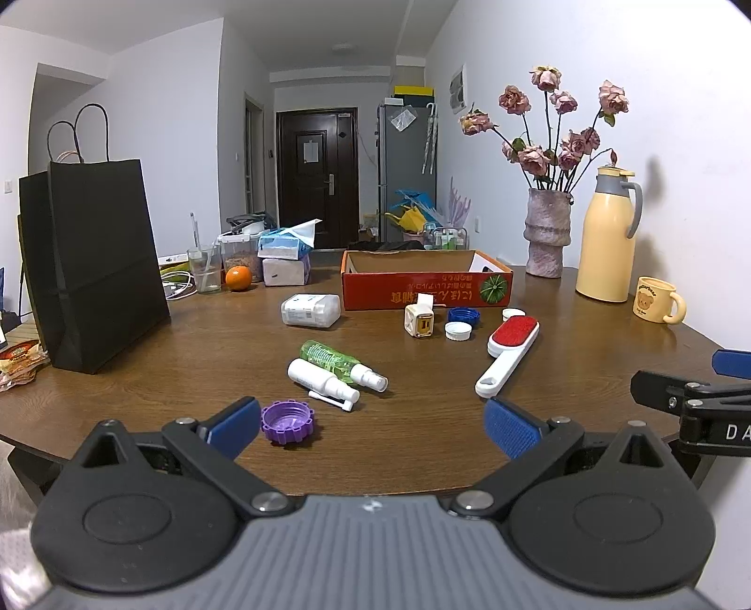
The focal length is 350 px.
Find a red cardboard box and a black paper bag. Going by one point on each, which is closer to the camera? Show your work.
Red cardboard box: at (463, 278), depth ≈ 63.6 cm
Black paper bag: at (84, 225), depth ≈ 38.7 cm
Compare the depths: 38.7 < 63.6
Closer to the camera: black paper bag
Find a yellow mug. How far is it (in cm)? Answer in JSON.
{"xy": [655, 295], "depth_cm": 55.4}
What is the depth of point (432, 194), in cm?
330.9
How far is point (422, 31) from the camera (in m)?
2.574
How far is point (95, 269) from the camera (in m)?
0.418
